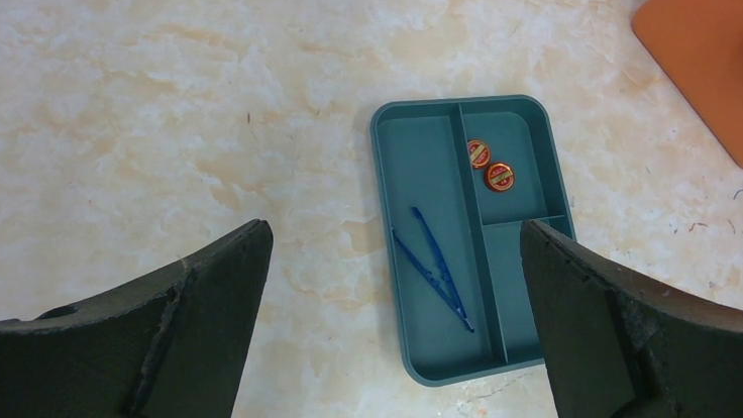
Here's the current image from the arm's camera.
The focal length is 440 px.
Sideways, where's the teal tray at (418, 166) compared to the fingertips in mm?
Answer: right: 20
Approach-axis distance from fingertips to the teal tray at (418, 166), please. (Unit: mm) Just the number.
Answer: 164
